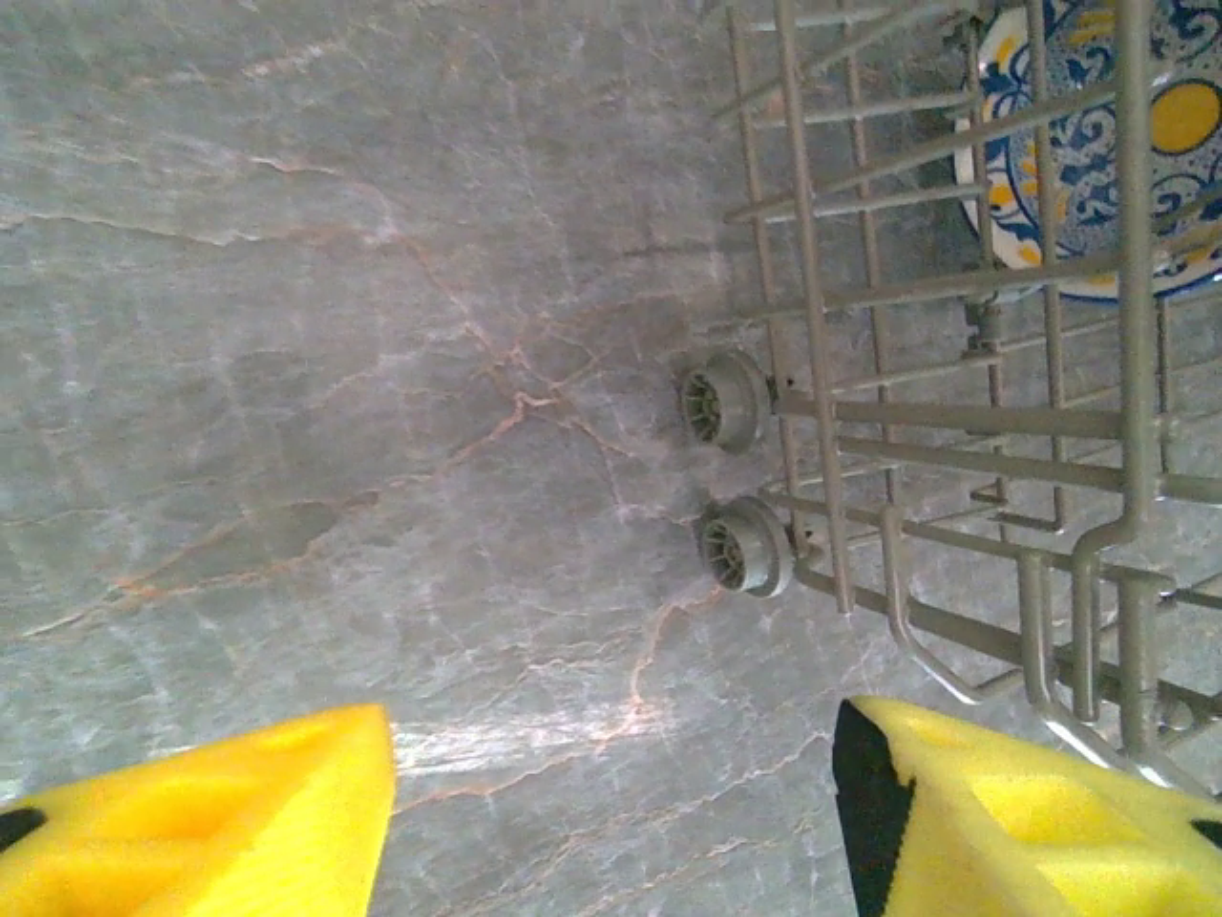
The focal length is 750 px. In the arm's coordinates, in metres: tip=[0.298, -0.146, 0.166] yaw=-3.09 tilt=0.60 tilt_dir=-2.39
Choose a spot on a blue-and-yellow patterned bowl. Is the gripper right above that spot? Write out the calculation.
Blue-and-yellow patterned bowl: pixel (1089, 138)
Spot straight below the gripper: (386, 540)
Gap right in the picture ≈ 0.261 m
Gap up in the picture ≈ 0.140 m
Picture right, in the arm's axes = (cos(yaw), sin(yaw)) = (cos(-3.09), sin(-3.09)) = (-0.999, -0.052)
Picture up, in the arm's axes = (-sin(yaw), cos(yaw)) = (0.052, -0.999)
Move = gap right × picture right + gap up × picture up = 0.261 × (-0.999, -0.052) + 0.140 × (0.052, -0.999) = (-0.253, -0.153) m
Goal = tip + move = (0.298, -0.146) + (-0.253, -0.153) = (0.045, -0.299) m
Distance to move = √((-0.253)² + (-0.153)²) = 0.296 m
Lined up (within 0.02 m)? 0.296 ≥ 0.02, so no
